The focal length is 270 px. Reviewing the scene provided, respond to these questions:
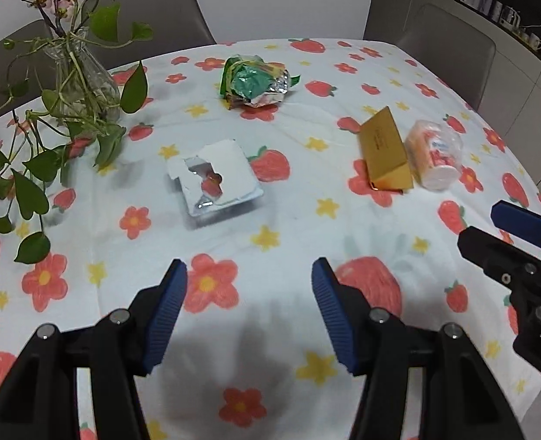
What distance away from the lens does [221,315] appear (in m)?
0.20

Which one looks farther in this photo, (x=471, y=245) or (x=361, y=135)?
(x=361, y=135)

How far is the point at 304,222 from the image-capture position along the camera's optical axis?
250 millimetres

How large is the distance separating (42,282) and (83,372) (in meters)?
0.10

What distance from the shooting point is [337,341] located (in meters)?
0.08

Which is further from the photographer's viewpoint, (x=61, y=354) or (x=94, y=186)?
(x=94, y=186)

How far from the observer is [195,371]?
173mm

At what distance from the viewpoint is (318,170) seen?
0.29 meters

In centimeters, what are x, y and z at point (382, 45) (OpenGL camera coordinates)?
(30.6, 44.4, -54.3)

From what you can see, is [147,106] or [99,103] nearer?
[99,103]

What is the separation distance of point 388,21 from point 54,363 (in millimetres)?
1379

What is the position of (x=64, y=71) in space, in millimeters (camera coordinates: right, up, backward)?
(-246, 175, -210)

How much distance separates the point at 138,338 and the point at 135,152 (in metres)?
0.27

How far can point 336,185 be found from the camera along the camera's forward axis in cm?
27.7

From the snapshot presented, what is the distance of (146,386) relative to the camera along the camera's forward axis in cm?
16.0

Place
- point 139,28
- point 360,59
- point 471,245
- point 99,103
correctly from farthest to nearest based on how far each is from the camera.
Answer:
point 360,59, point 99,103, point 139,28, point 471,245

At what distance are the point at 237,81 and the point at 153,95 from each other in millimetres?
151

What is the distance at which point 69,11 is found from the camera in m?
0.19

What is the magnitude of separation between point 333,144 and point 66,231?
0.32 m

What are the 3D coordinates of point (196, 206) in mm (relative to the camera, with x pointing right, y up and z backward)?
(-61, 11, -217)

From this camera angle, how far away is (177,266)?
0.354 ft

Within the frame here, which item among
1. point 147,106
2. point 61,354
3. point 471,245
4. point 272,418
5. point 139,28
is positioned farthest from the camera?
point 147,106

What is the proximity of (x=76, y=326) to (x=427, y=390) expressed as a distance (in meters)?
0.25
